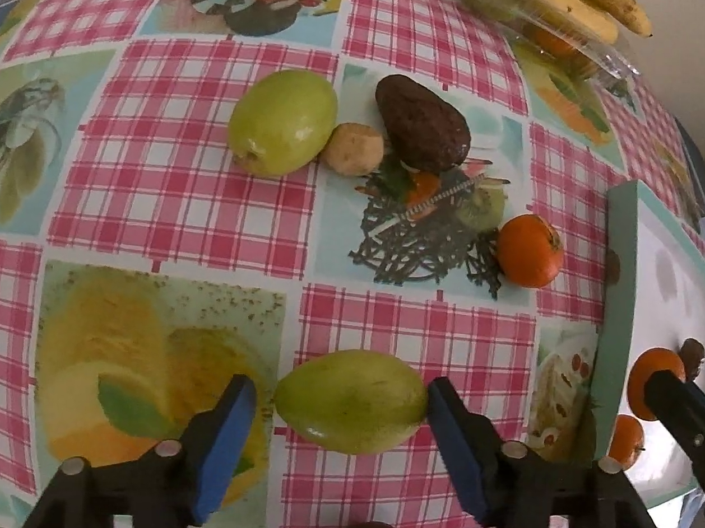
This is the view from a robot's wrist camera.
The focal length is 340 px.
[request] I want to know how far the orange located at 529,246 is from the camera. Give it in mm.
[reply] 140
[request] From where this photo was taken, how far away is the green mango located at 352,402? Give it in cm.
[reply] 10.7
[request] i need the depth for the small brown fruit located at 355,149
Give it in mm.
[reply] 134
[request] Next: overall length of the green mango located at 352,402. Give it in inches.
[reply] 2.1
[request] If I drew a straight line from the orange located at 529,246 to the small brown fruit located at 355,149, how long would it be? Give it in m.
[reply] 0.089
